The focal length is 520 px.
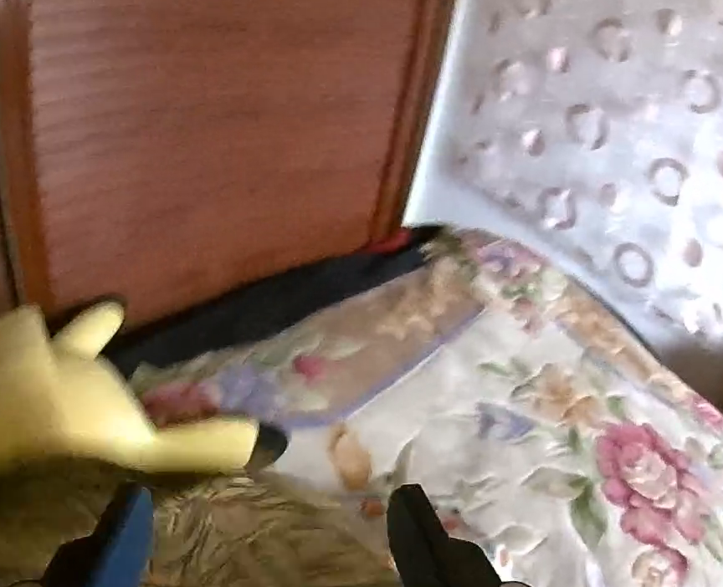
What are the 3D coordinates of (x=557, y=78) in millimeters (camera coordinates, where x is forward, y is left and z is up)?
(1520, -658, 711)

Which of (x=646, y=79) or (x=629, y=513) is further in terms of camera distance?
(x=646, y=79)

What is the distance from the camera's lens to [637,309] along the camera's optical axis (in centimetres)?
156.0

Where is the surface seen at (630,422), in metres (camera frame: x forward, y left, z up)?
(0.852, -0.506, -0.215)

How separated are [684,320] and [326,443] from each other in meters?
1.369

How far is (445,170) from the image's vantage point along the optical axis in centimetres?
193.6

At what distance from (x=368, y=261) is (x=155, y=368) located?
46.9cm

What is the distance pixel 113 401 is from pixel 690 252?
1.596 meters

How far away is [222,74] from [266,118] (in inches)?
4.55

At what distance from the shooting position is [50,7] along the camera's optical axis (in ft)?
1.373

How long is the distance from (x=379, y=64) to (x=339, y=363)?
0.517 meters

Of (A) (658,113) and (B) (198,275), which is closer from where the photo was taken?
(B) (198,275)

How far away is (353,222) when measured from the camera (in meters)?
1.044

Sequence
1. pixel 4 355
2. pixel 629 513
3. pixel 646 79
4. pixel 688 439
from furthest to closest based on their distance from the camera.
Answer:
pixel 646 79
pixel 688 439
pixel 629 513
pixel 4 355

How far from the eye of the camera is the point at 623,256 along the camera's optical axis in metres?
1.554

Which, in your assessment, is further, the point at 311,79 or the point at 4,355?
the point at 311,79

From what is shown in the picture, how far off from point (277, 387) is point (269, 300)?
19.2cm

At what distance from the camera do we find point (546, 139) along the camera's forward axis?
1627mm

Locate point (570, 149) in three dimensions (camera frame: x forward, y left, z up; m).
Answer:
(1.578, -0.695, 0.485)

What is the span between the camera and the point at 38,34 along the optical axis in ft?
1.394

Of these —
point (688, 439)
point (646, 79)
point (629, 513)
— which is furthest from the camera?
point (646, 79)

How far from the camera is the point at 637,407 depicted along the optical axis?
0.885 meters

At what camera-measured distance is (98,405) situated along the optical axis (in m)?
0.447
